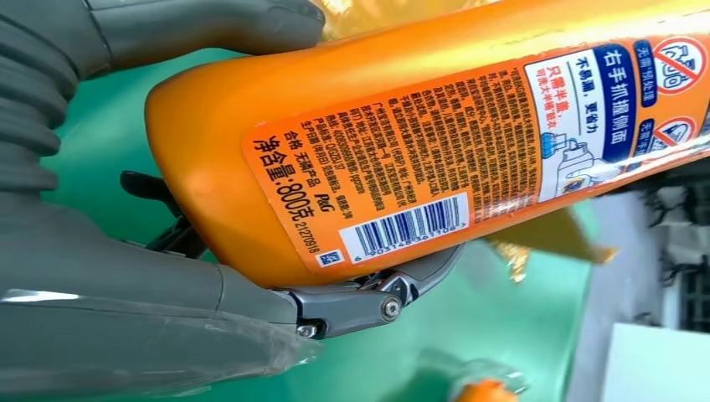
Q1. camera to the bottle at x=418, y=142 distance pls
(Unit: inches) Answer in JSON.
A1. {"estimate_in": 4.3}

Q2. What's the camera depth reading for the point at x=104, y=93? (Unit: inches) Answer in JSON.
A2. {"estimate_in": 9.3}

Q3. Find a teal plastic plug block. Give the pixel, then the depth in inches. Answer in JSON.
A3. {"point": null, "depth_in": null}

